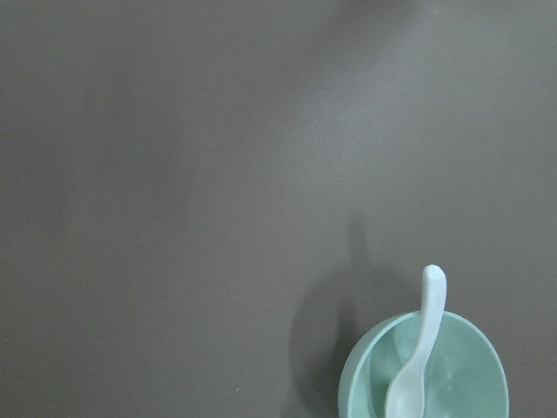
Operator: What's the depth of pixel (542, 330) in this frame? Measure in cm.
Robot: 38.9
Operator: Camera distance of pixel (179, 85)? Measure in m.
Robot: 0.316
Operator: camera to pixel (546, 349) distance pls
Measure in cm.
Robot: 38.7
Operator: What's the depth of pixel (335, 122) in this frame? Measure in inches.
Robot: 13.9
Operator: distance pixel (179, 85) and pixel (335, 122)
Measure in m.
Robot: 0.133
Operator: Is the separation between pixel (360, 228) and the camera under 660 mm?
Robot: yes
